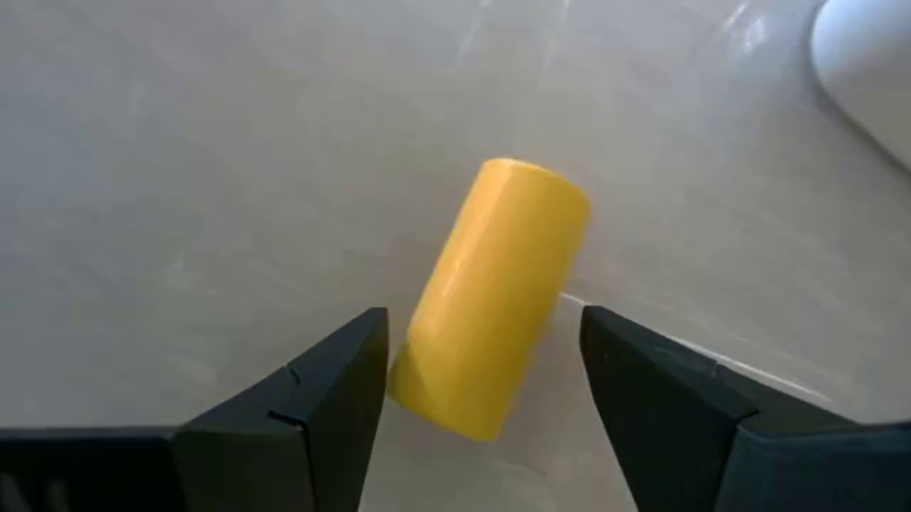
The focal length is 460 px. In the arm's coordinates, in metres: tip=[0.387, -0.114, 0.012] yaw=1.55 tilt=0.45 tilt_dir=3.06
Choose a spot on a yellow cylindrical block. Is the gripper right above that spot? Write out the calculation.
Yellow cylindrical block: at (490, 290)
Spot straight below the gripper: (497, 330)
Gap right in the image ≈ -0.002 m
Gap up in the image ≈ 0.009 m
Image right, in the arm's axes = (cos(yaw), sin(yaw)) = (cos(1.55), sin(1.55)) = (0.021, 1.000)
Image up, in the arm's axes = (-sin(yaw), cos(yaw)) = (-1.000, 0.021)
Move = gap right × image right + gap up × image up = -0.002 × (0.021, 1.000) + 0.009 × (-1.000, 0.021) = (-0.009, -0.002) m
Goal = tip + move = (0.387, -0.114) + (-0.009, -0.002) = (0.378, -0.116) m
Distance to move = √((-0.009)² + (-0.002)²) = 0.009 m
Lined up (within 0.02 m)? 0.009 < 0.02, so yes
